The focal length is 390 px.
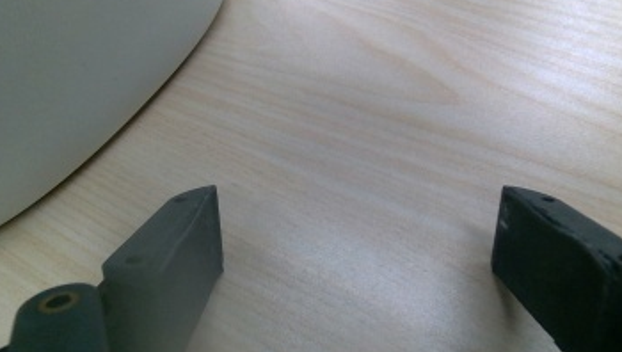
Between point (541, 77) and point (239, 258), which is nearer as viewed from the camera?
point (239, 258)

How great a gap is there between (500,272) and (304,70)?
10.0 cm

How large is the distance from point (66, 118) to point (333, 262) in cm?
10.3

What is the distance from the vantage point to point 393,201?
0.125 m

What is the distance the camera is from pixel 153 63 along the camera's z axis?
154 mm

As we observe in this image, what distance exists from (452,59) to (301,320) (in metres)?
0.116

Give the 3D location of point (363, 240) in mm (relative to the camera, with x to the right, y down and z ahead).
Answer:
(16, 20, 119)

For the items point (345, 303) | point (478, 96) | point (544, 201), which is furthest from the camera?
point (478, 96)

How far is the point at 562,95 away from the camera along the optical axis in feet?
0.472

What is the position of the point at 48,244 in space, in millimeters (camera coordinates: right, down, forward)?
(-83, 22, 124)

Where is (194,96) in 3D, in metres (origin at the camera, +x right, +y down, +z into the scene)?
(-0.044, -0.030, 0.149)

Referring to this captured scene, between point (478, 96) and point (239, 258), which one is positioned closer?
point (239, 258)

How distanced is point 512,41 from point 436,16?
0.033 meters

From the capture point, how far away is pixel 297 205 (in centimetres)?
12.6

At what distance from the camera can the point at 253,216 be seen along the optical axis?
0.411ft

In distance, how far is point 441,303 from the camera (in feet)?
0.357

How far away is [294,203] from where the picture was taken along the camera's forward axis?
0.127m

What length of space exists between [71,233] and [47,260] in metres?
0.010

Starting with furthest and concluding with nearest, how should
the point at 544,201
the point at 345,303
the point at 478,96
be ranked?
the point at 478,96
the point at 345,303
the point at 544,201

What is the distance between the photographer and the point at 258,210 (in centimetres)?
12.6

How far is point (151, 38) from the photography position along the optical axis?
15.1 centimetres

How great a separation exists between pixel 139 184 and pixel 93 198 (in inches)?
0.62
